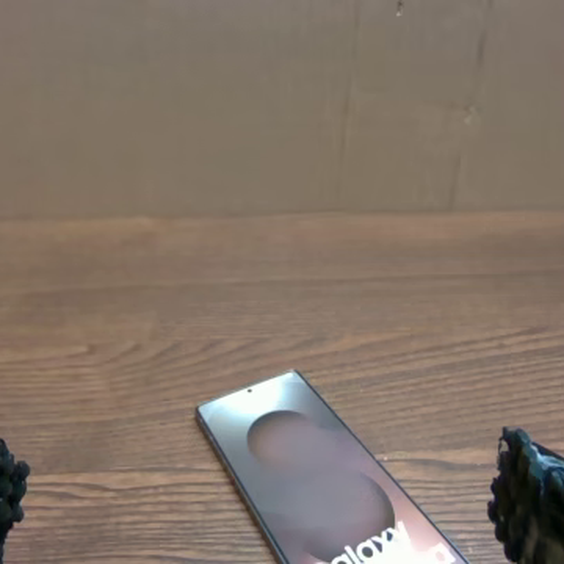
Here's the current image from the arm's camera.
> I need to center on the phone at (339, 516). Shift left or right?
right
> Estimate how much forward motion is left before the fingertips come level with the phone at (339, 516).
11.5 centimetres
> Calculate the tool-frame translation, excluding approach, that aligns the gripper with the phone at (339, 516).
4.1 centimetres right and 15.5 centimetres down
